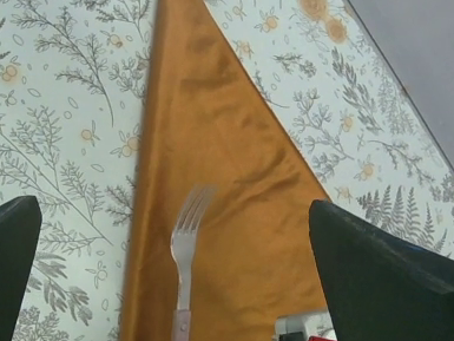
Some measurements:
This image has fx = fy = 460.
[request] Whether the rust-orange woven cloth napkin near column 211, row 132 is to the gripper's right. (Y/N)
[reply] Y
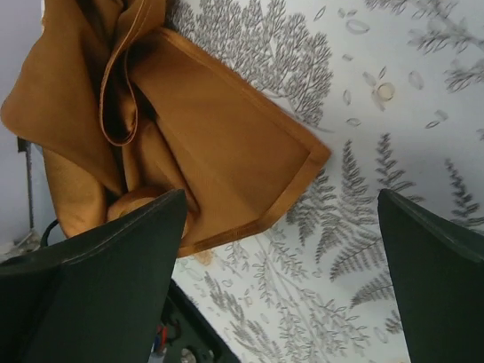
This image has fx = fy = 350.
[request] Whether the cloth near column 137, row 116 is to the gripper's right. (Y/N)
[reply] N
